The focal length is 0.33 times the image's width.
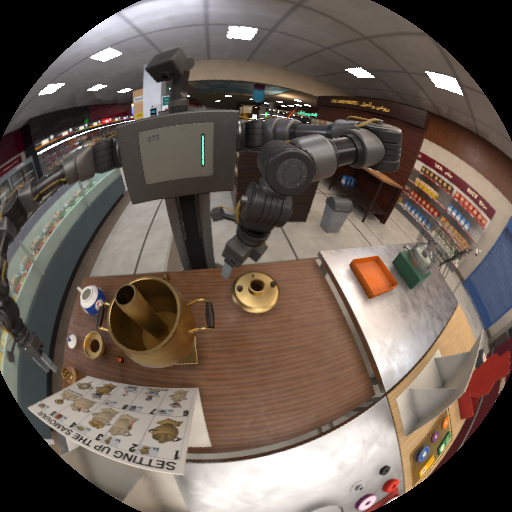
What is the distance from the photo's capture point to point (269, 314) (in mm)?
551

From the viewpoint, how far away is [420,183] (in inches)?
104.23

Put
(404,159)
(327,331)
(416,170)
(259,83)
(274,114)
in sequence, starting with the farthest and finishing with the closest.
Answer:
(274,114), (259,83), (416,170), (404,159), (327,331)

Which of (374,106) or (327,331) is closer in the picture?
(327,331)

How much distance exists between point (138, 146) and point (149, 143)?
0.035 metres

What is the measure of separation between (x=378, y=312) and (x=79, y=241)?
8.834 ft

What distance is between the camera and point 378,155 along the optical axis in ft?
0.691

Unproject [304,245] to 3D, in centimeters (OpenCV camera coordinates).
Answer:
(56.2, -12.2, 190.3)

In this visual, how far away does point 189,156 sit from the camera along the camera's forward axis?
40.0cm

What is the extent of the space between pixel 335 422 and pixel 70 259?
9.351 feet

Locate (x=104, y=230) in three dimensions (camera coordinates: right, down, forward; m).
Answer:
(-2.174, -0.366, 1.718)

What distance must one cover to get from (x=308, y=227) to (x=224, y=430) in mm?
2223

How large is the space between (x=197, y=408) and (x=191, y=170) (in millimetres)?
684

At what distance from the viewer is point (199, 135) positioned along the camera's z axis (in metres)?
0.364

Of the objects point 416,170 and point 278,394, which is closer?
point 278,394

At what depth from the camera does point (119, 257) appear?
1.456 metres

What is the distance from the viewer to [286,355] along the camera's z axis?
45.5 cm

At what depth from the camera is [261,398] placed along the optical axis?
35.6cm

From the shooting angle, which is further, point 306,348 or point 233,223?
point 233,223

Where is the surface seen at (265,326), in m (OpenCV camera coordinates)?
(0.031, 0.230, 0.519)

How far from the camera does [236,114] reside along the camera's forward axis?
13.69 inches

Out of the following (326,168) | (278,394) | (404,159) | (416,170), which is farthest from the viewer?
(416,170)

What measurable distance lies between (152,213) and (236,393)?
2.424 m
